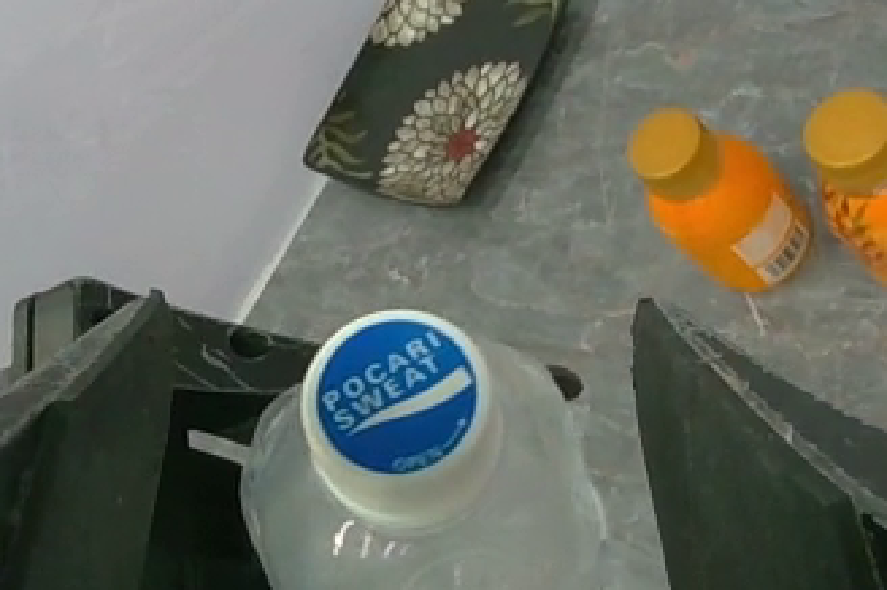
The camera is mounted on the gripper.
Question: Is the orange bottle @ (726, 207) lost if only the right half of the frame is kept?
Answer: no

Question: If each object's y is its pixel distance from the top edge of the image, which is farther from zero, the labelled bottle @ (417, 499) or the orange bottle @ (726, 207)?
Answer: the labelled bottle

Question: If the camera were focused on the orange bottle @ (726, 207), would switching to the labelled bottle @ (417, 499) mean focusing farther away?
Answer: no

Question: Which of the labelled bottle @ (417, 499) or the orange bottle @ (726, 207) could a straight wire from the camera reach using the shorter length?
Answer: the labelled bottle

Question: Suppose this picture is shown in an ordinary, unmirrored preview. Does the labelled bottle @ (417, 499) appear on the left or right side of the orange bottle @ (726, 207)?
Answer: left

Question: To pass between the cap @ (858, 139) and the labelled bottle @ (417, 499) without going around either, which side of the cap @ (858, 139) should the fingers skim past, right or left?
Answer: left

